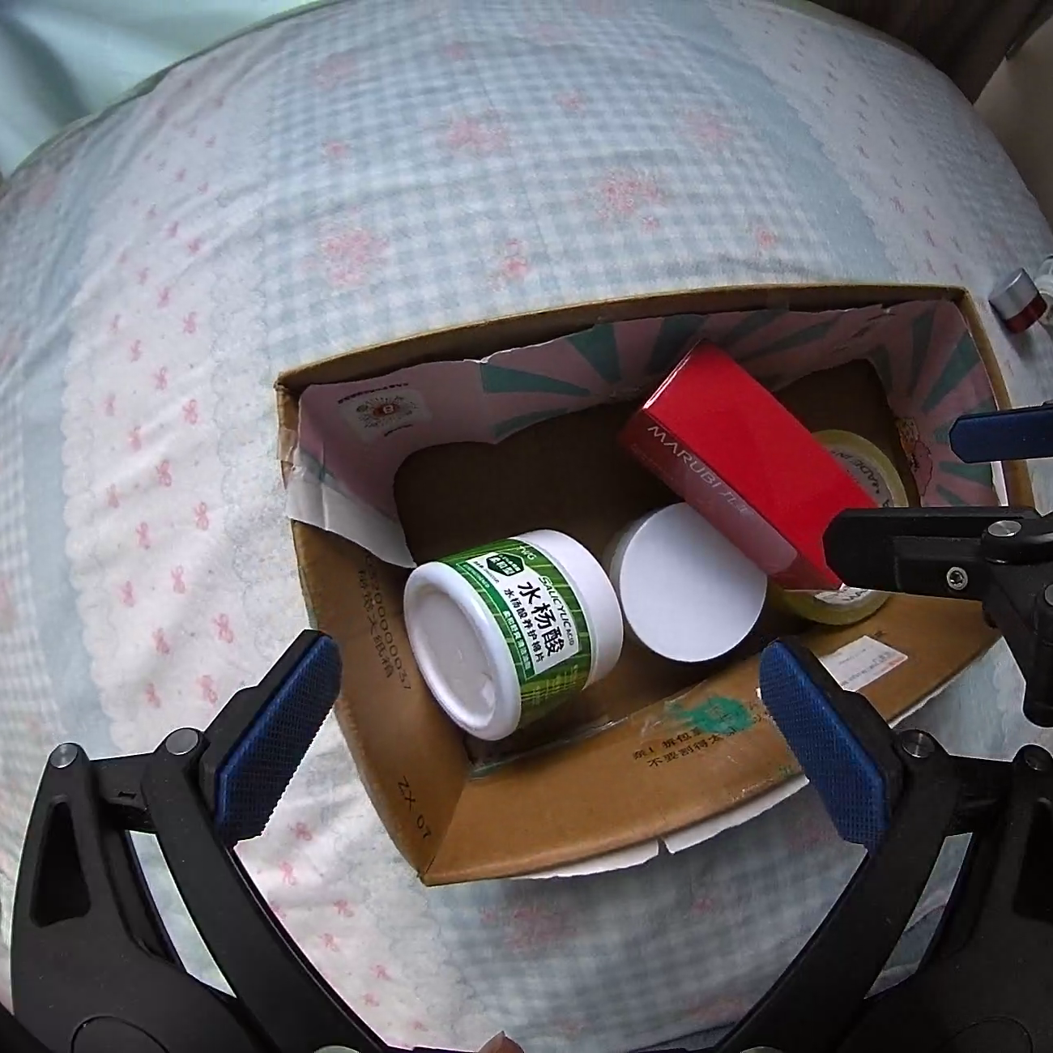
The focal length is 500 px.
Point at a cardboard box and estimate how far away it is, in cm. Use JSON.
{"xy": [662, 748], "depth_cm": 17.8}
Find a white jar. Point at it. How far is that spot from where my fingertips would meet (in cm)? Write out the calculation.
Where the fingertips would meet: pixel (551, 627), depth ≈ 13.1 cm
White jar: pixel (513, 623), depth ≈ 15.2 cm
Ahead = object depth - fingertip depth = 15.2 - 13.1 = 2.1 cm
Right of the fingertips ≈ -1.2 cm
Down from the fingertips ≈ 0.5 cm
Straight-line distance = √(ahead² + right² + down²) = √(2.1² + (-1.2)² + 0.5²) = 2.5 cm
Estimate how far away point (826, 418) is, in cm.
25.6
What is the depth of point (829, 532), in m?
0.105
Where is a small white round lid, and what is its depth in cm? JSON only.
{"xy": [689, 590], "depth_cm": 20.0}
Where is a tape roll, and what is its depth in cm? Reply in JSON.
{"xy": [842, 605], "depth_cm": 20.9}
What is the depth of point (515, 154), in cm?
26.2
